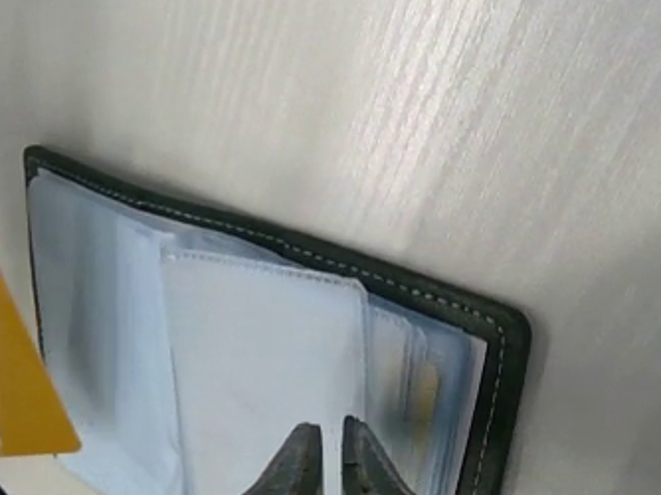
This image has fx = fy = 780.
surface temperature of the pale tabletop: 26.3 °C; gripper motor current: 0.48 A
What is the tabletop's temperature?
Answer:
26.3 °C
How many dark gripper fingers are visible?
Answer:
Two dark gripper fingers are visible at the bottom edge.
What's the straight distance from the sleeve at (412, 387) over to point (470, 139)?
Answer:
Roughly 1.9 inches.
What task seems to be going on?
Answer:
The gripper seems to be handling an open holder with clear plastic sleeves, though the exact goal isn't clear.
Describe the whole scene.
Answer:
An open, dark-edged holder with stitched trim and clear plastic sleeves lies on a pale, wood-grained surface. Part of a yellow-orange object shows at the left edge, and two dark gripper fingers reach in from the bottom.
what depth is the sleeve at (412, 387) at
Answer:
Roughly 5.8 inches.
